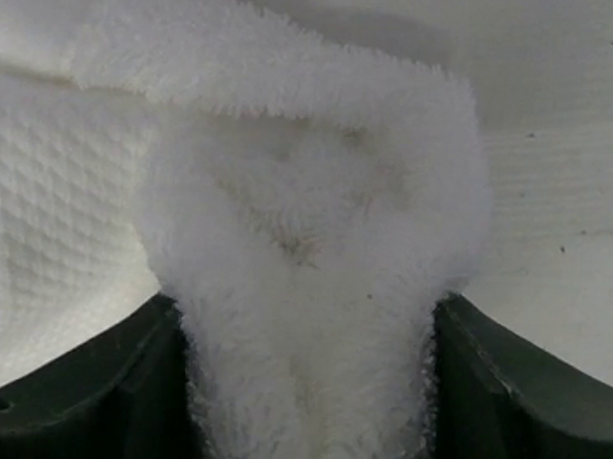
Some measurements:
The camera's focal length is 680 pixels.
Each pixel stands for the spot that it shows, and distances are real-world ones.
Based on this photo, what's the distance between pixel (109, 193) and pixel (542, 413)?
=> Approximately 9.9 cm
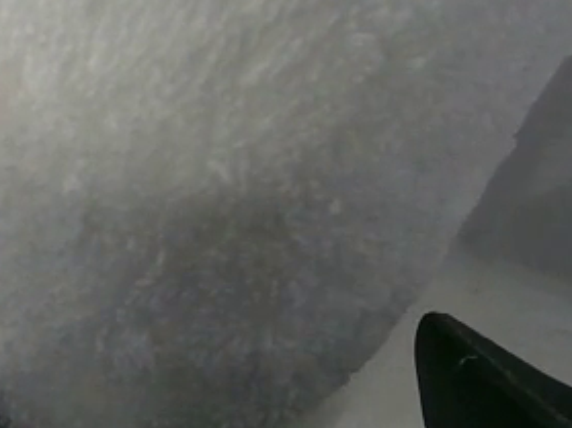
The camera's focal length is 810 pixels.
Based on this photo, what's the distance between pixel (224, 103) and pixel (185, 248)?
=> Approximately 1.7 cm
